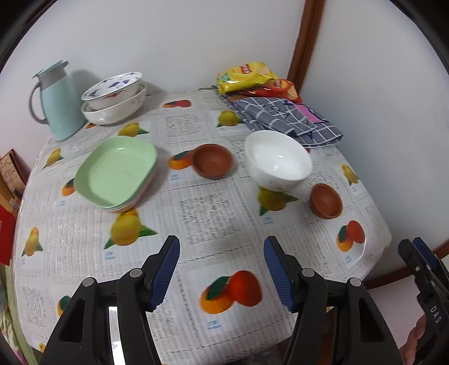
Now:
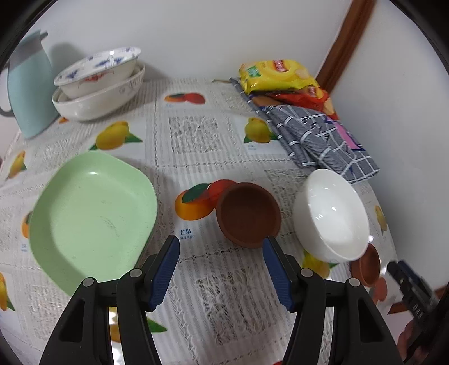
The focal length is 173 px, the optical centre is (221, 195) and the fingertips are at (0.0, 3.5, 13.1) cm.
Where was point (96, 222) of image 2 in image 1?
[120, 173]
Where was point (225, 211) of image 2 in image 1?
[196, 159]
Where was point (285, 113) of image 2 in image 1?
[246, 102]
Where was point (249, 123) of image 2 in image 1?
[221, 114]
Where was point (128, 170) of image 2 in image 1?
[141, 143]
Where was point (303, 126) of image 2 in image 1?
[258, 108]
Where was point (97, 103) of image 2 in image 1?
[116, 112]
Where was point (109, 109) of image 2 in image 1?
[124, 115]
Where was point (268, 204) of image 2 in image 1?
[225, 154]
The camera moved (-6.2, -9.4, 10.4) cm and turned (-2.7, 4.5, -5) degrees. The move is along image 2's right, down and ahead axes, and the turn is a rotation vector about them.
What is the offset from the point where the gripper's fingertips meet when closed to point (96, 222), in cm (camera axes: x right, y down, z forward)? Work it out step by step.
In image 1: (120, 173)
Lens distortion: too large to triangulate
Estimated depth ~ 14.5 cm
Right of the camera ~ -13.1 cm
Down from the camera ~ 2.8 cm
From the fingertips = (right, down, depth) - fingertips = (-13.1, 2.8, 14.5) - (0.0, 3.5, 13.1) = (-13.1, -0.7, 1.4) cm
Between the fingers? no
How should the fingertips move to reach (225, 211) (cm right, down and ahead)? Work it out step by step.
In image 1: (196, 159)
Lens distortion: small
Without the rotation = (196, 159) rotated by (2.7, -4.5, 5) degrees = (185, 147)
Shift in y = 147 - 211 = -64 px
Pixels from centre = 147 - 195 = -48 px
Depth = (focal length * move down - pixels from centre * move ahead) / shift = (173 * (-9.4) - (-48) * 10.4) / (-64) = (-1626.2 - (-499.2)) / (-64) = -1127 / (-64) = 17.6 cm
Right of the camera = (x - centre x) * depth / focal length = (225 - 221) * 17.6 / 173 = 0.4 cm
Down from the camera = (y - centre y) * depth / focal length = (211 - 195) * 17.6 / 173 = 1.6 cm
From the fingertips = (right, down, depth) - fingertips = (0.4, 1.6, 17.6) - (0.0, 3.5, 13.1) = (0.4, -1.9, 4.5) cm
Between the fingers? no
